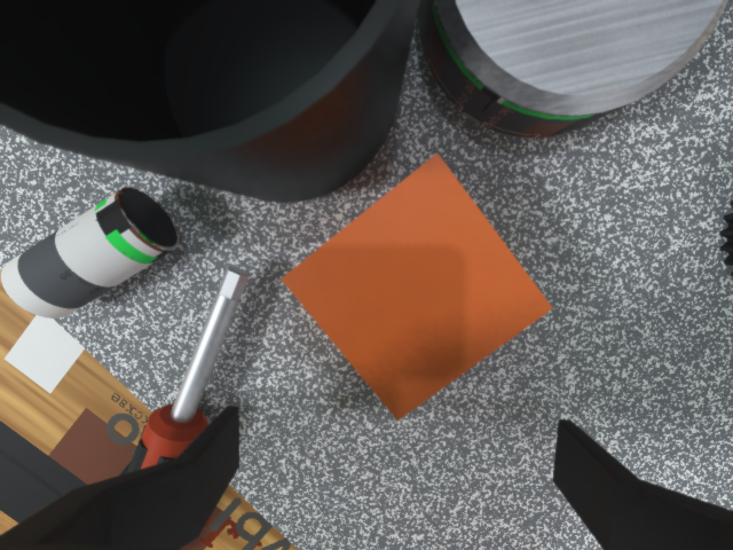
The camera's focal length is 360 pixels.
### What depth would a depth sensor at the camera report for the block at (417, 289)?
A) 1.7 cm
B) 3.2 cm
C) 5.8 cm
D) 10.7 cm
D)

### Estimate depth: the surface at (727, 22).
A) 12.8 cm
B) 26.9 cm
A)

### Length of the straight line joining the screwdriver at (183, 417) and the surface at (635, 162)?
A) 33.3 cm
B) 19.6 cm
B)

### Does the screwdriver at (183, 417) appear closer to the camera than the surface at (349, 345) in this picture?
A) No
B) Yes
A)

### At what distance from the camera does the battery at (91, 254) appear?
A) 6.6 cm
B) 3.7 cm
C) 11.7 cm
C)

